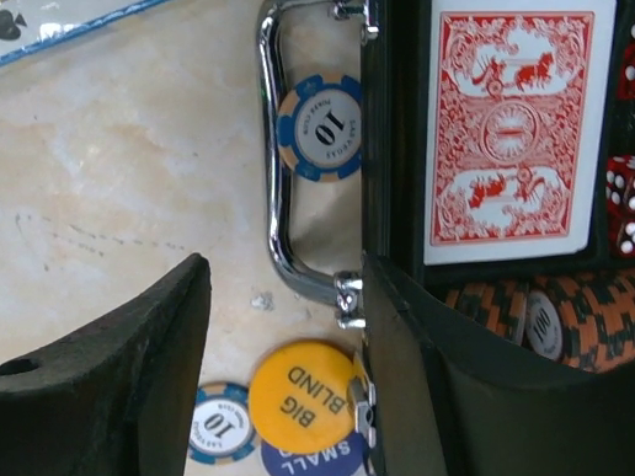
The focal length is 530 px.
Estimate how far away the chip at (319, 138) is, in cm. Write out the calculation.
Actual span: about 3.8 cm
Edge pixels: (319, 74), (319, 181)
Apparent span = 181 - 74 = 107 px
Distance = focal length * actual span / apparent span = 530 * 3.8 / 107 = 18.8 cm
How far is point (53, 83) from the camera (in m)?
0.18
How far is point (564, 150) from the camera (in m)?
0.18
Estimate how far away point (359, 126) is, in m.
0.20
